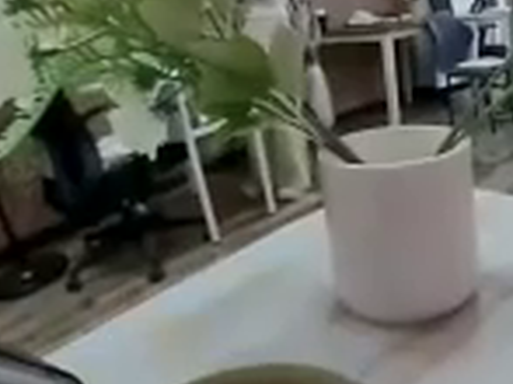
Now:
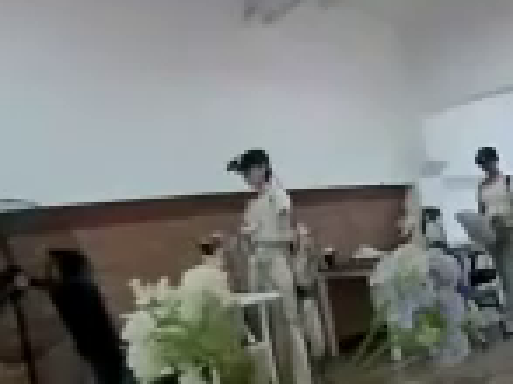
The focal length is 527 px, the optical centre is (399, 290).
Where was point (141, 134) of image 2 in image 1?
out of view
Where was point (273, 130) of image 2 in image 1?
out of view
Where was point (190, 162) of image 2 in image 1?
out of view
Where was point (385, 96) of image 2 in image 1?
out of view
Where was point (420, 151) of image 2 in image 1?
out of view
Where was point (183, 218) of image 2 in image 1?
out of view
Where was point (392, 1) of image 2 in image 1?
out of view
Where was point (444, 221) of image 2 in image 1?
out of view
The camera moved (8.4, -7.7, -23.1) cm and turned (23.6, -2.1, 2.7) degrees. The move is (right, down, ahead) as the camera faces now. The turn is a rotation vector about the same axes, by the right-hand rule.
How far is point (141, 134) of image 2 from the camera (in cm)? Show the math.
Same point in image 1: out of view, so can't triangulate
Depth by eye ≈ 278.5 cm
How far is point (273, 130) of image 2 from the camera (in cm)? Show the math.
Same point in image 1: out of view, so can't triangulate
Depth by eye ≈ 344.1 cm
